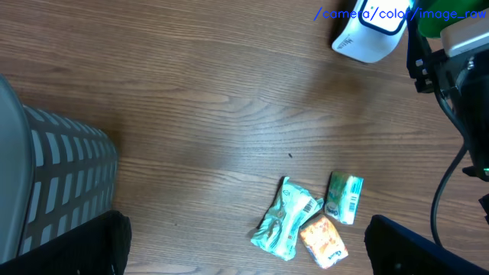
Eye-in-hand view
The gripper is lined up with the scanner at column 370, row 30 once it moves 7.5 in to the right and 2.1 in up.
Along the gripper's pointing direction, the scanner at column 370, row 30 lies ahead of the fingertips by 13.5 in.
